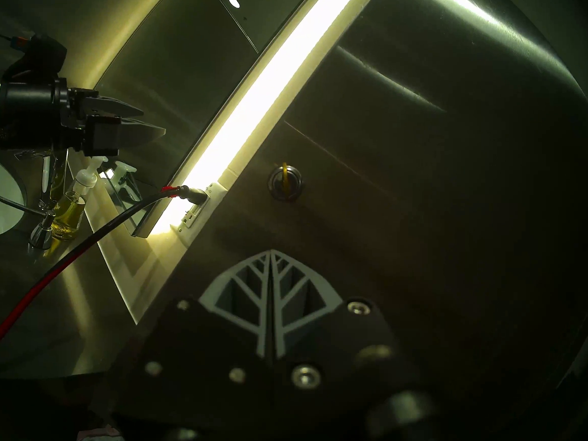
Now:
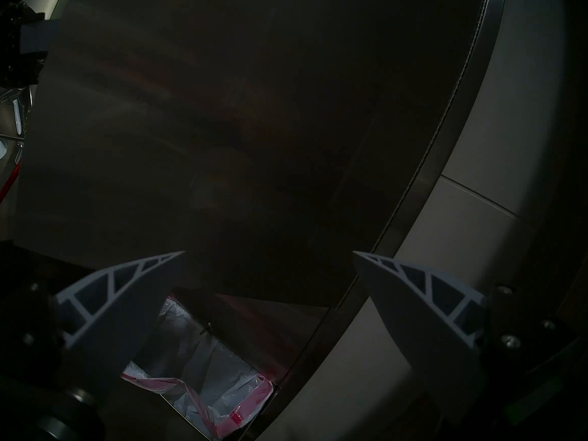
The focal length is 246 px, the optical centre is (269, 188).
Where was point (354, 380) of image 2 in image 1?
out of view
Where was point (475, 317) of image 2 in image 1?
on the gripper
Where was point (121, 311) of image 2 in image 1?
on the gripper
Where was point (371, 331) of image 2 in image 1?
out of view
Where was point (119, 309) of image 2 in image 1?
on the gripper
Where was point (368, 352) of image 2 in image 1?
out of view
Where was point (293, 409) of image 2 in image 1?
out of view
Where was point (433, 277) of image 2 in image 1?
on the gripper
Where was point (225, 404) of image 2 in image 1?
out of view
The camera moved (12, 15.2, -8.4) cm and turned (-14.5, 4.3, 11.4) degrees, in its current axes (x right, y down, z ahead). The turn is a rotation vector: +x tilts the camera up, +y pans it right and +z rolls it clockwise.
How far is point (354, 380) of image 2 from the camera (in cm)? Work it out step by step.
Same point in image 1: out of view, so can't triangulate
Estimated depth ~ 32.6 cm
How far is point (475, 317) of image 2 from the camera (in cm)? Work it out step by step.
Same point in image 1: it moves with the camera, so can't triangulate
Estimated depth ~ 5.7 cm
